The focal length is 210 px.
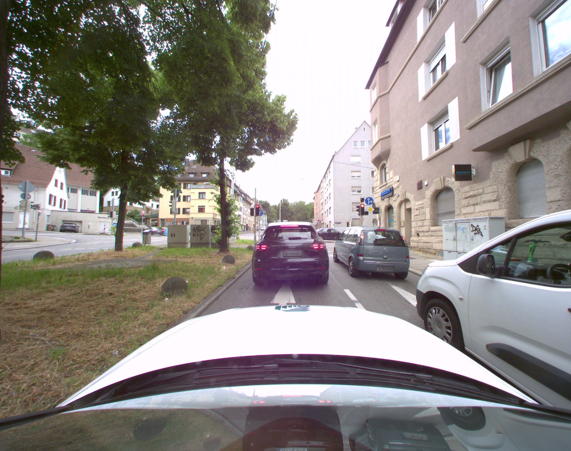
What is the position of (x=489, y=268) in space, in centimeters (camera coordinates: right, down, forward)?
(190, 41, 203)

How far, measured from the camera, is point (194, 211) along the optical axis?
47.1 meters

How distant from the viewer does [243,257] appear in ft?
31.7

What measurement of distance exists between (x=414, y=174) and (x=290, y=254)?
1060cm

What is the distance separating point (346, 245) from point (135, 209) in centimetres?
7147

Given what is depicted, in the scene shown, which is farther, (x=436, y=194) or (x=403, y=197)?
(x=403, y=197)

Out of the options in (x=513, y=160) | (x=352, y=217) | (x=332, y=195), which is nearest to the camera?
(x=513, y=160)

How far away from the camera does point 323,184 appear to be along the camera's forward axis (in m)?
50.7

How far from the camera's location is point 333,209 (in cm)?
3824

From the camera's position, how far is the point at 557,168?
546 cm

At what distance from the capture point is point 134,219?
5597 centimetres

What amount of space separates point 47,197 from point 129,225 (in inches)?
530

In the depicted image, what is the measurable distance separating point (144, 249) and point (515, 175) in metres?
15.4

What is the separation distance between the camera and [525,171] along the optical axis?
21.4 feet

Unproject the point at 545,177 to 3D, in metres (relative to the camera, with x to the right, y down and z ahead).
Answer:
(6.85, -1.24, 5.71)

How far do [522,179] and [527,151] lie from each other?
902mm

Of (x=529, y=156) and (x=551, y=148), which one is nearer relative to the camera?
(x=551, y=148)

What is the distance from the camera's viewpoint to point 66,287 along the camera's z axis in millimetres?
4056

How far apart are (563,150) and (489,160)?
2.08 meters

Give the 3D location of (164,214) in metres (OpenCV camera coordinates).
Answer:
(-29.55, -2.25, 50.59)

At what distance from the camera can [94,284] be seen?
4.36 m

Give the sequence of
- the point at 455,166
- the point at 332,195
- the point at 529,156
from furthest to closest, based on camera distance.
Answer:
the point at 332,195 > the point at 455,166 > the point at 529,156

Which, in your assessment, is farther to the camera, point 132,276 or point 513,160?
point 513,160
